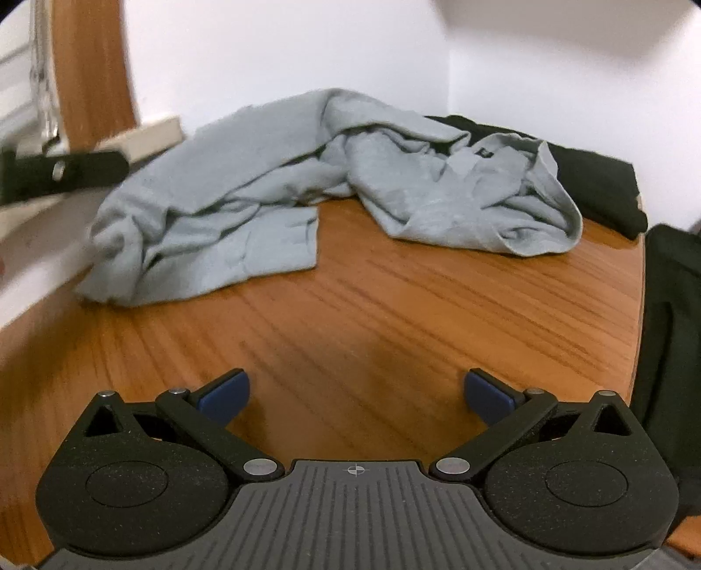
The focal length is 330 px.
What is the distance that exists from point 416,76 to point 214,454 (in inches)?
24.52

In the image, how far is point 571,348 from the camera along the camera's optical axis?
160 mm

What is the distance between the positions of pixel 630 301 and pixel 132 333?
354mm

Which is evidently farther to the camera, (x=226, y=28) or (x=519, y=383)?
(x=226, y=28)

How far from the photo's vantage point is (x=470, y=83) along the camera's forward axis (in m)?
0.521

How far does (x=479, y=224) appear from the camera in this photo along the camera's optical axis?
0.711 feet

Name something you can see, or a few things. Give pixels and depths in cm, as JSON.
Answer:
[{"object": "wooden table", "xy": [394, 316], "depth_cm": 19.1}, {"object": "black garment", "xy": [591, 176], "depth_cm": 31.1}, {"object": "crumpled light grey garment", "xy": [271, 193], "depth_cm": 26.4}]

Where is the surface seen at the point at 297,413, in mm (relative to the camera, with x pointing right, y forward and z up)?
(-28, 146, -54)

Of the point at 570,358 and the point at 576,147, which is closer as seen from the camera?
the point at 570,358

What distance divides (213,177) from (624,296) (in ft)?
1.082

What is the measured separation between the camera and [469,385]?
0.411 feet

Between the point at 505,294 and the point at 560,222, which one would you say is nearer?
the point at 505,294

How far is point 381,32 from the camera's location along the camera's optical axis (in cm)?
39.3

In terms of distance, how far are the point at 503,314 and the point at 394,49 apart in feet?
1.576

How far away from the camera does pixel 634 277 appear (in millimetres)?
201

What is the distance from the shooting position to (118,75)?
0.611 ft

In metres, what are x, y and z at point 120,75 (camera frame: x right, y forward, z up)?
(-0.217, 0.188, 0.202)

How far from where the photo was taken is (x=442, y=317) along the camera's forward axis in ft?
0.615
